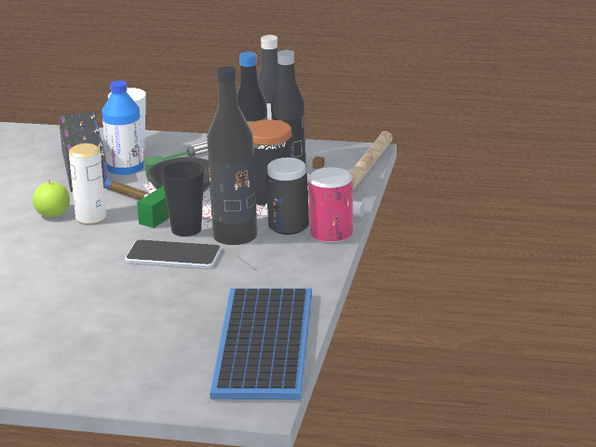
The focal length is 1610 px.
From the image, the width of the can near column 331, row 205 is estimated at 0.07 m.
Regardless of how they appear in the image, the bigger of the bottle near column 231, row 168 and the can near column 331, row 205 is the bottle.
The breadth of the cup near column 183, row 196 is about 0.06 m.
The bottle near column 231, row 168 has a width of 0.08 m.
The actual length of the cup near column 183, row 196 is close to 0.13 m.
